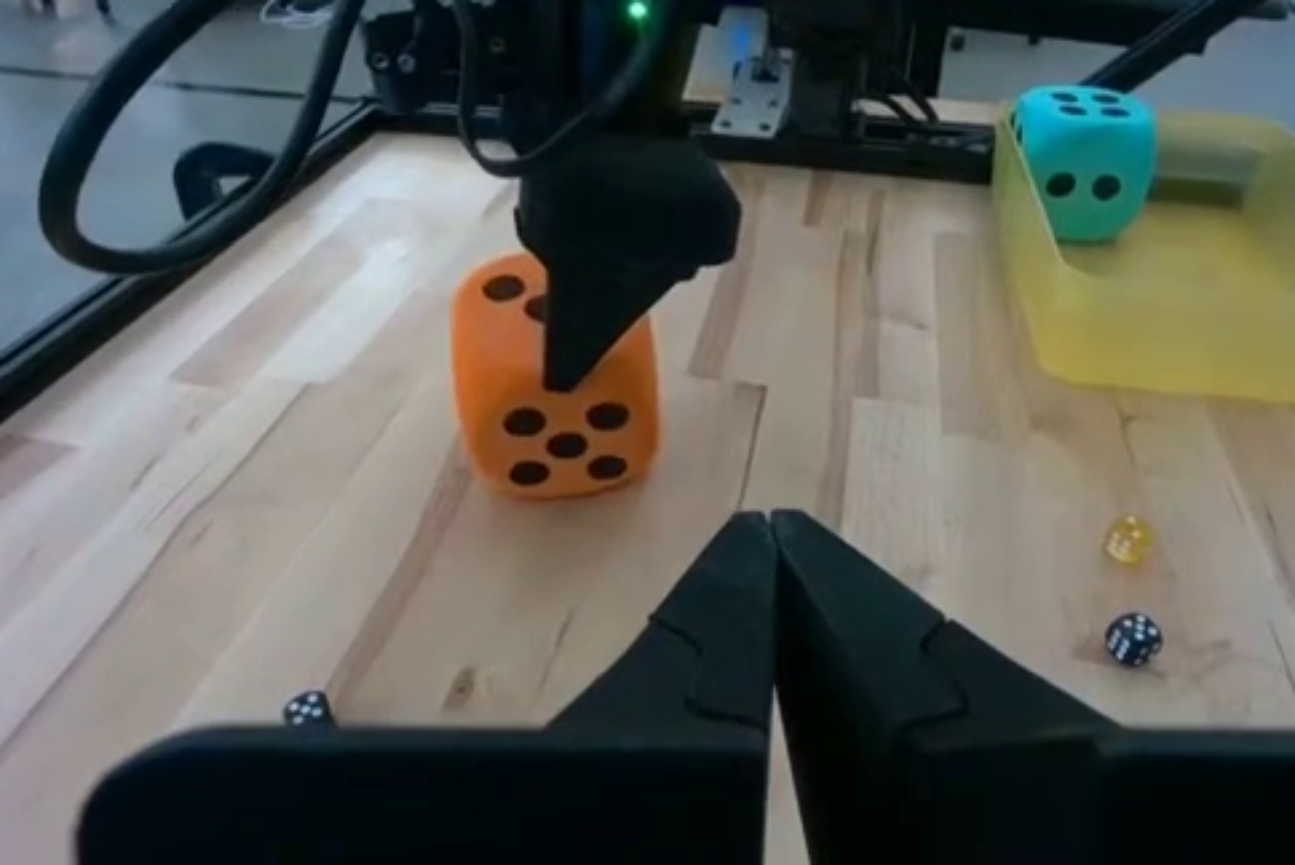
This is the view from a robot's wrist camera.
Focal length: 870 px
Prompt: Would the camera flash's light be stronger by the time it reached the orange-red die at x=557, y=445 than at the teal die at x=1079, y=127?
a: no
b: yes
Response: b

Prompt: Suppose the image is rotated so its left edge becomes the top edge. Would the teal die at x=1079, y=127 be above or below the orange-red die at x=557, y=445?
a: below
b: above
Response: a

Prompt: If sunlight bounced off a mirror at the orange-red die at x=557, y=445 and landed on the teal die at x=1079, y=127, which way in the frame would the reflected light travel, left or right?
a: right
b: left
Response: a

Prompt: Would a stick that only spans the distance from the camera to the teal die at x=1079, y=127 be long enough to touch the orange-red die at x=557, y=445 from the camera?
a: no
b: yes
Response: b

